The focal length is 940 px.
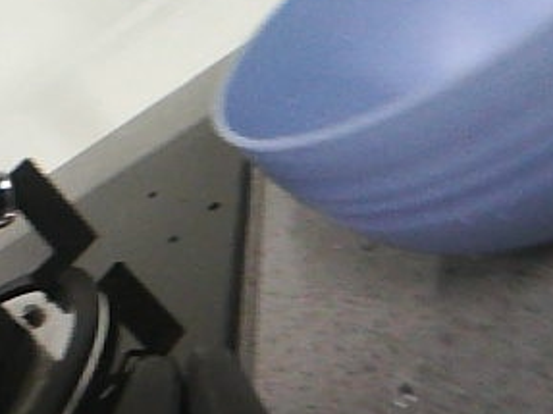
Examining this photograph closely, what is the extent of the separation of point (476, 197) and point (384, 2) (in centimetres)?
13.1

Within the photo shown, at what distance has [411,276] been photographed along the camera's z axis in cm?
28.8

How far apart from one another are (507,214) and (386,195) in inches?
1.07

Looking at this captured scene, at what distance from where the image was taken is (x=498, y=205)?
216 mm

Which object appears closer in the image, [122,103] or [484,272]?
[484,272]

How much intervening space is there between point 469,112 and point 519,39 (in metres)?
0.017

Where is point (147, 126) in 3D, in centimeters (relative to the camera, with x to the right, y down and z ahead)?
(-8.0, -5.0, 58.0)

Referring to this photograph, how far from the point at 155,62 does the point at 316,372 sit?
1.193 feet

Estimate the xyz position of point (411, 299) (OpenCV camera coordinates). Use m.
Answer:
(0.039, 0.026, 0.278)

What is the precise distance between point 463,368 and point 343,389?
0.037 m

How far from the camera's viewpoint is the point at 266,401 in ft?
0.928

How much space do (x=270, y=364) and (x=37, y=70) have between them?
0.371 meters

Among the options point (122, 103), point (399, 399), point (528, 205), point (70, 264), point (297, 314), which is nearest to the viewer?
point (528, 205)

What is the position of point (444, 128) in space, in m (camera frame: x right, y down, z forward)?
(0.034, -0.016, 0.198)

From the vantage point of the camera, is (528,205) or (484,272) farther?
(484,272)

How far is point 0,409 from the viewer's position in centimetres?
34.6

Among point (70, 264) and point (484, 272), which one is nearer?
point (484, 272)

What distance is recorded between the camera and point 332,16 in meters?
0.318

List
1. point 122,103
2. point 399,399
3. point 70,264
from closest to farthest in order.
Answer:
1. point 399,399
2. point 70,264
3. point 122,103

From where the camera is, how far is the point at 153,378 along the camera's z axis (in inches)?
4.11

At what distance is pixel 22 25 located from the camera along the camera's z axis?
59.0 cm

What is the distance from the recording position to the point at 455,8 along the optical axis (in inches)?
12.90

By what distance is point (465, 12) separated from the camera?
0.328m
